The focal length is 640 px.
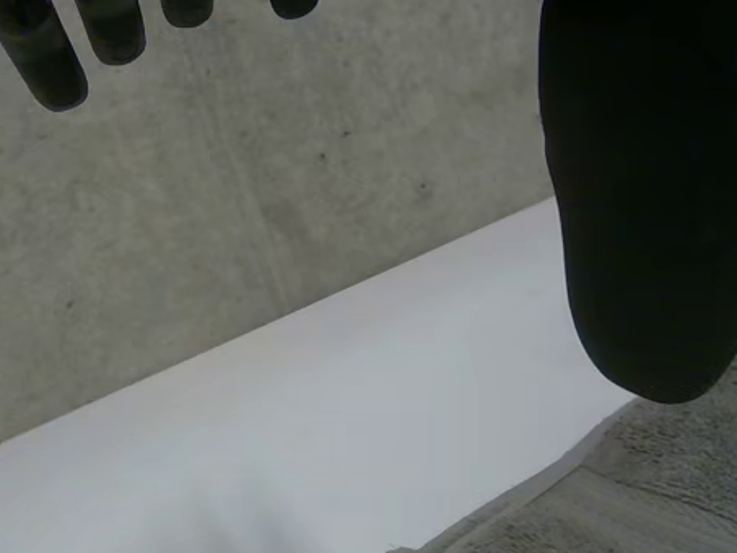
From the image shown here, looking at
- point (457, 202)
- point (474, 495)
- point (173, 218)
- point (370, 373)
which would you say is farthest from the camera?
point (457, 202)

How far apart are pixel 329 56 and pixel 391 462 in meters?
0.480

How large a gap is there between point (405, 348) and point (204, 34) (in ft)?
1.263

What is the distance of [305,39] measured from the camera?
697mm

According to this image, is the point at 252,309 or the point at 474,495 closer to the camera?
the point at 474,495

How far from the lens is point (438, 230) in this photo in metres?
0.798

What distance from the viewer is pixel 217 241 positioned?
0.675 m

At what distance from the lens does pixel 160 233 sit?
2.122 ft

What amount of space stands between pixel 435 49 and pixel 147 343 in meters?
0.480

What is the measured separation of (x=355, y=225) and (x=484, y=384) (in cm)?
33.2

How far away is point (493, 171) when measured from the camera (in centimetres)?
82.8

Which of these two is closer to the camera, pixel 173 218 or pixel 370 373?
pixel 370 373

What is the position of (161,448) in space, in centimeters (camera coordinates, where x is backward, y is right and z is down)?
(-50.4, -16.6, 13.8)

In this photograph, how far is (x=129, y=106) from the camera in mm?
620

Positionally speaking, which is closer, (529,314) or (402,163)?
(529,314)

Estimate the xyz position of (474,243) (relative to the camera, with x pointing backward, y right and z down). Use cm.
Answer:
(-77.2, 12.4, -4.0)

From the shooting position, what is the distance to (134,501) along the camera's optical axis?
1.449 ft

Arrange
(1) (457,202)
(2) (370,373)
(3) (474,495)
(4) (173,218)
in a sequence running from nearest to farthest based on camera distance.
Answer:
(3) (474,495) < (2) (370,373) < (4) (173,218) < (1) (457,202)

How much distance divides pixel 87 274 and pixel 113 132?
0.144 meters

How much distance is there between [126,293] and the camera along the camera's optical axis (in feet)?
2.090

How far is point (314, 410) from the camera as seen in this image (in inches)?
19.47

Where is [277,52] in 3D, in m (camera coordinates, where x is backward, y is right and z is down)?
(-0.684, -0.100, -0.244)

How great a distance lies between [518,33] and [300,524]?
681 mm
